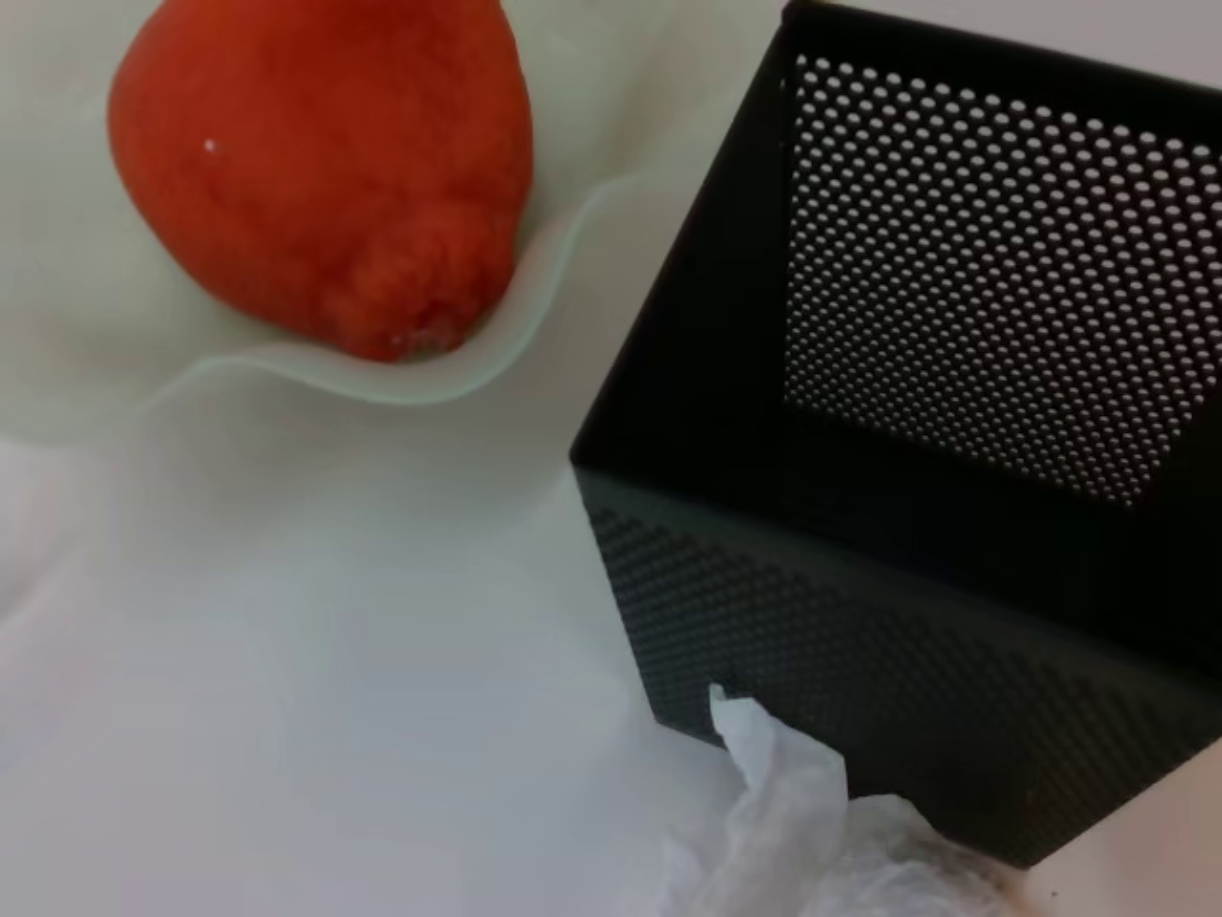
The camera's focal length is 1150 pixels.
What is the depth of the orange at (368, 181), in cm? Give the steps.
Physical size ≈ 8.0 cm
Edges: (123, 181), (529, 181)
Size in the image = 529 - 123 = 406 px
Distance from the camera = focal length · physical size / size in the image = 1150 · 8.0 / 406 = 22.7 cm
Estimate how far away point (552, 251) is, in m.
0.207
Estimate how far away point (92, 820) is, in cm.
22.1
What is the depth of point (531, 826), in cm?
21.2
